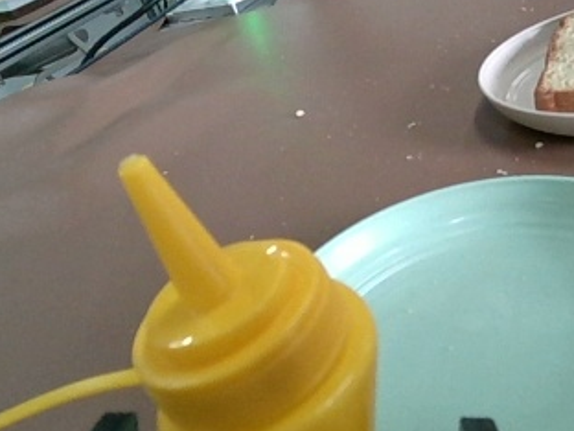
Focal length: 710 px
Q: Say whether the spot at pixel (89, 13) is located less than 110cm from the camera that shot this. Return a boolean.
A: False
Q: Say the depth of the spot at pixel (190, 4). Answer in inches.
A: 43.8in
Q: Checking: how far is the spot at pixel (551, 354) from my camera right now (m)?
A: 0.281m
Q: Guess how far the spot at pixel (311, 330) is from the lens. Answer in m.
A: 0.117m
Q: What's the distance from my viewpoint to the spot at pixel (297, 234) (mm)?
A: 445mm
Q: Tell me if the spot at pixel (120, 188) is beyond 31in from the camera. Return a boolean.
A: False
